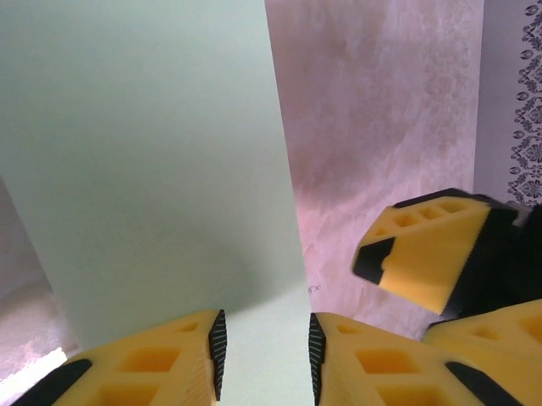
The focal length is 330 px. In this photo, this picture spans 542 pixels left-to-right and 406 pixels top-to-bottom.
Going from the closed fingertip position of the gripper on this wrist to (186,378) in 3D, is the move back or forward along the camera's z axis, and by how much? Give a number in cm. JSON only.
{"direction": "back", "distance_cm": 3.5}

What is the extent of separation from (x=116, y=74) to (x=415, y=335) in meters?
0.42

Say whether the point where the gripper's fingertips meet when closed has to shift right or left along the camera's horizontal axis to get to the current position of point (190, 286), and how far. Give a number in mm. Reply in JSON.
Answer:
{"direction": "left", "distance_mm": 21}

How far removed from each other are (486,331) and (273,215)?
66 mm

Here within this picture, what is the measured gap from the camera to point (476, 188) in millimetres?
591

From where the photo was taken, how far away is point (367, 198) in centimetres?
25.5

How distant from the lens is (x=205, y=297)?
3.59 inches

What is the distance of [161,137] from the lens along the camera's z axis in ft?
0.26

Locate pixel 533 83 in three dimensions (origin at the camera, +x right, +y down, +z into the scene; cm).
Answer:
(40.5, -18.5, 49.8)

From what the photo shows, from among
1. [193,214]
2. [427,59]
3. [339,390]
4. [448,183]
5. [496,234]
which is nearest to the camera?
[339,390]

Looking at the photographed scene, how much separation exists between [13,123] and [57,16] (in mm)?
23

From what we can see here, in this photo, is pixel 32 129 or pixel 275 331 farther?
pixel 275 331

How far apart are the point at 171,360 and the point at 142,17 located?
0.07 m

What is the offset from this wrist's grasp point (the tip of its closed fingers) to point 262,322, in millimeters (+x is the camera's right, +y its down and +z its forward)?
(-2, 1, 8)

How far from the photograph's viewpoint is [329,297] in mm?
230

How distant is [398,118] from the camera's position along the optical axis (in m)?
0.28

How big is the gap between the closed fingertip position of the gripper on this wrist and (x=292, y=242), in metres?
0.03

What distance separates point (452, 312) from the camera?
16.1 cm

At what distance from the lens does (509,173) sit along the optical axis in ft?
1.81

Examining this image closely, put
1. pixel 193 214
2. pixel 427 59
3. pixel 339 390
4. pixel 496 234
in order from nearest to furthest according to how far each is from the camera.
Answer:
pixel 339 390 → pixel 193 214 → pixel 496 234 → pixel 427 59

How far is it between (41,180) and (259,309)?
0.07m

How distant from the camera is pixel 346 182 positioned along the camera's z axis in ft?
0.75

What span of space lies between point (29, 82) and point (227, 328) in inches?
3.01

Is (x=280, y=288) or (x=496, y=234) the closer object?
(x=280, y=288)

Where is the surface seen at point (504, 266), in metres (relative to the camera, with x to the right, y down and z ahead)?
(0.111, 0.028, 0.154)

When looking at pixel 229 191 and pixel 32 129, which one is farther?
pixel 229 191

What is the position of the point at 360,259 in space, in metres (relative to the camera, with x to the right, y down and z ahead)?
(0.039, 0.022, 0.138)
